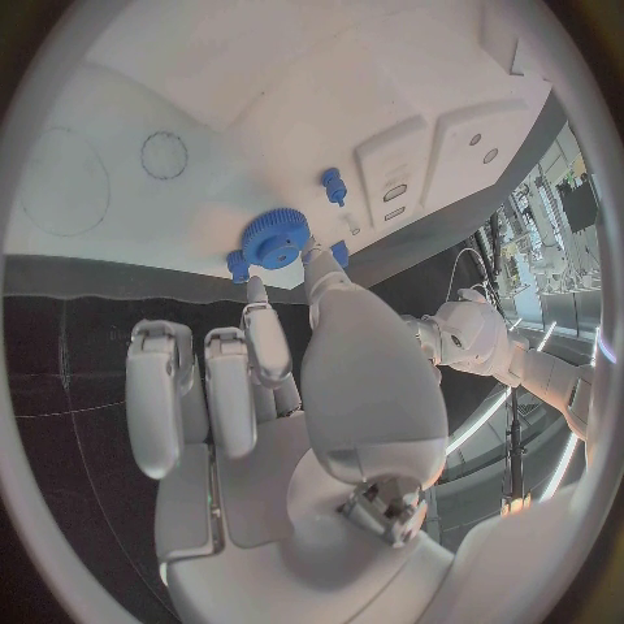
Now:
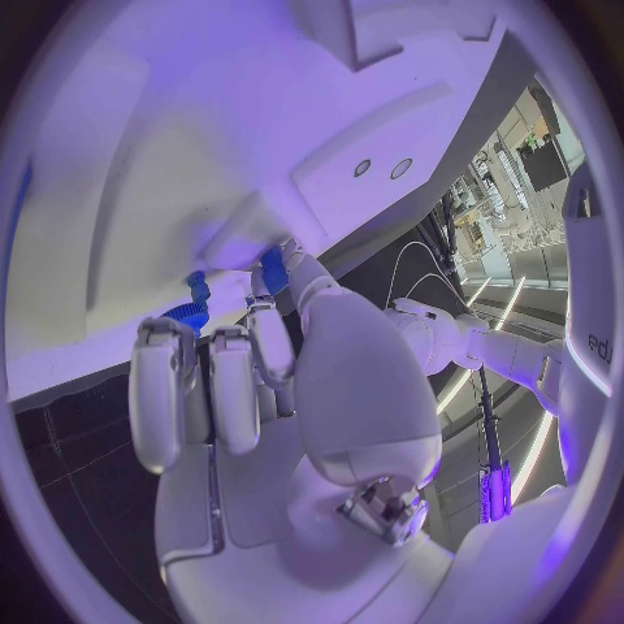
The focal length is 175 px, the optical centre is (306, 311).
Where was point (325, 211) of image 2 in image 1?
[441, 167]
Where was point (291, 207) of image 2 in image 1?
[425, 149]
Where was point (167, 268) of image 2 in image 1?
[328, 136]
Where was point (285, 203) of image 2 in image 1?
[424, 142]
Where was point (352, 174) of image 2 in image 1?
[468, 142]
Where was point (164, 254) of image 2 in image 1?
[341, 115]
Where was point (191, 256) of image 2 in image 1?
[350, 141]
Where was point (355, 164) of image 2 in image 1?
[473, 134]
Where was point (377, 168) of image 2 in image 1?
[480, 147]
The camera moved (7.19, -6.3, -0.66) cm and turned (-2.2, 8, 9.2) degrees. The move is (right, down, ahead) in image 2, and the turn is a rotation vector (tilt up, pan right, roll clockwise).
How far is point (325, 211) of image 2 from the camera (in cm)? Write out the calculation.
Match in image 1: (441, 167)
Lens distortion: too large to triangulate
Depth ≈ 12.5 cm
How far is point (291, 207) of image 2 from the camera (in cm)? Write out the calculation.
Match in image 1: (425, 149)
Lens distortion: too large to triangulate
Depth ≈ 11.0 cm
